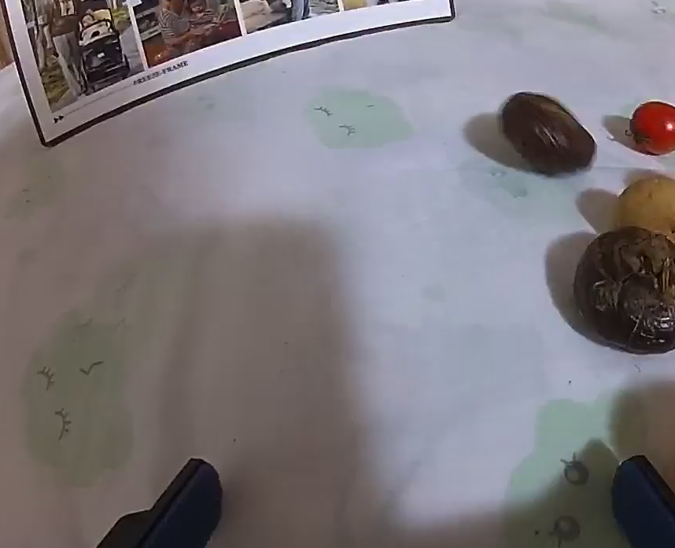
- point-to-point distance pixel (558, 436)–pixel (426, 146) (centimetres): 13.6
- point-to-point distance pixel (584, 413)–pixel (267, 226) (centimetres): 12.0
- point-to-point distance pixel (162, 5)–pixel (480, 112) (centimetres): 20.3
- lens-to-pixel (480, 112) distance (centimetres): 22.2
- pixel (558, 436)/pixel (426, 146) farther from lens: pixel (426, 146)
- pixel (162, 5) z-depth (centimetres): 25.4
